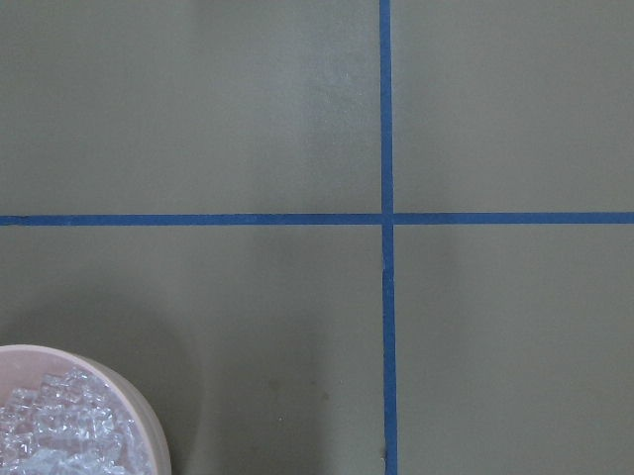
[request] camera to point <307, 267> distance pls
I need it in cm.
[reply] Approximately 40.0 centimeters.
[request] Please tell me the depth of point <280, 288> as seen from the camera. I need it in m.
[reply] 0.397 meters.
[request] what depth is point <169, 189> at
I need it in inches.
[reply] I'd estimate 16.6 inches.
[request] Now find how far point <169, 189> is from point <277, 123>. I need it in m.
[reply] Around 0.117 meters.
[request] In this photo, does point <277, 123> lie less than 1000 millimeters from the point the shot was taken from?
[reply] yes
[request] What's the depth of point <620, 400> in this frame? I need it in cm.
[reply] It's roughly 36.3 centimeters from the lens.
